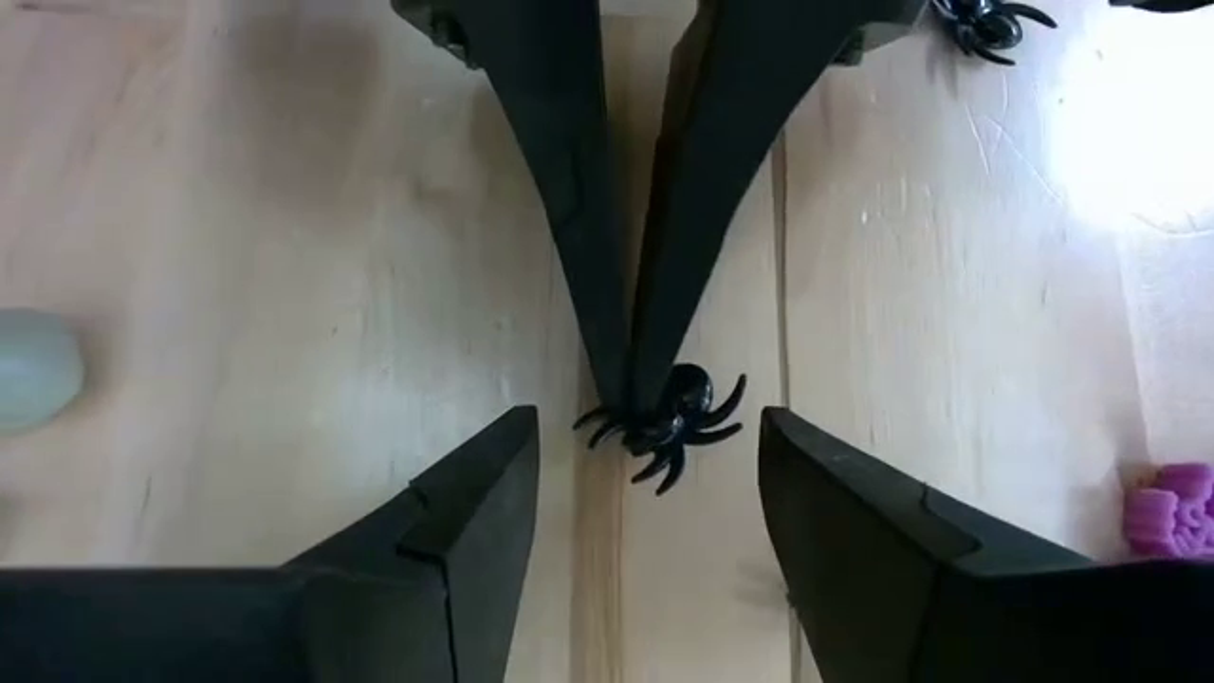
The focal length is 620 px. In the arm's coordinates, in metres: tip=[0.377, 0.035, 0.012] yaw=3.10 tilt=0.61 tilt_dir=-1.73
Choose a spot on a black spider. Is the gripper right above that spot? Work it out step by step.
Black spider: pixel (659, 435)
Where the gripper would land: (648, 448)
Gap right in the picture: about 0.002 m
Gap up in the picture: about 0.002 m
Picture right, in the arm's axes = (cos(yaw), sin(yaw)) = (cos(3.10), sin(3.10)) = (-0.999, 0.042)
Picture up, in the arm's axes = (-sin(yaw), cos(yaw)) = (-0.042, -0.999)
Move = gap right * picture right + gap up * picture up = 0.002 * (-0.999, 0.042) + 0.002 * (-0.042, -0.999) = (-0.002, -0.002) m
Goal = tip + move = (0.377, 0.035) + (-0.002, -0.002) = (0.375, 0.033) m
Distance to move = sqrt((-0.002)^2 + (-0.002)^2) = 0.003 m
Lined up (within 0.02 m)? 0.003 < 0.02, so yes
